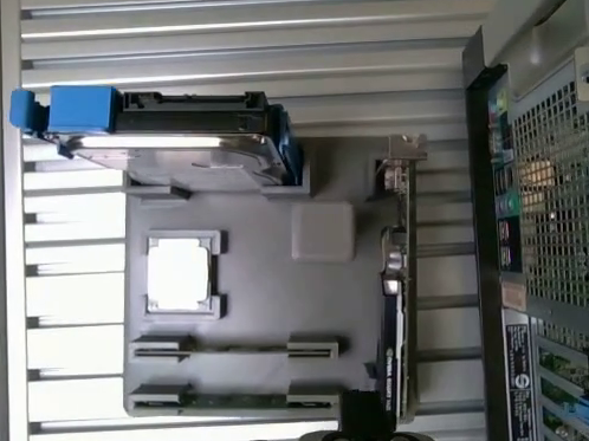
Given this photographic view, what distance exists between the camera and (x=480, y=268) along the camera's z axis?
1.081ft

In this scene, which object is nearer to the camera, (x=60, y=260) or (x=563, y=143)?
(x=563, y=143)

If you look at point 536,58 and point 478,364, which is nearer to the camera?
point 536,58

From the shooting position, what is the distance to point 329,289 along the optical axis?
1.122 ft

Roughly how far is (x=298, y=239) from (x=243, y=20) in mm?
236

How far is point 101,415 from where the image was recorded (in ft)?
1.172

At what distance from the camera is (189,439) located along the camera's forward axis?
1.154 ft

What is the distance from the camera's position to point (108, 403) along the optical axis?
1.173ft

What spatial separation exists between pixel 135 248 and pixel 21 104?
0.171 m

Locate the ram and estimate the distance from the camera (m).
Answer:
(235, 399), 0.337 m

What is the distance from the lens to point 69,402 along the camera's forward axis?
1.180 ft

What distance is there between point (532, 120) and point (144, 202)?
0.272 metres

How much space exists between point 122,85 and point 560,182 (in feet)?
1.045

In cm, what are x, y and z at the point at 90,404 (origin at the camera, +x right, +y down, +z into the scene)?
(-15.5, 14.0, 35.8)

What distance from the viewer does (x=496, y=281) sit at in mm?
327

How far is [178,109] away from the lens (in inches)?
8.09

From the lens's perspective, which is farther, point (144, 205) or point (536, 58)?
point (144, 205)

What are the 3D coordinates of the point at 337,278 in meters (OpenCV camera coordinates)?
(0.032, 0.043, 0.342)
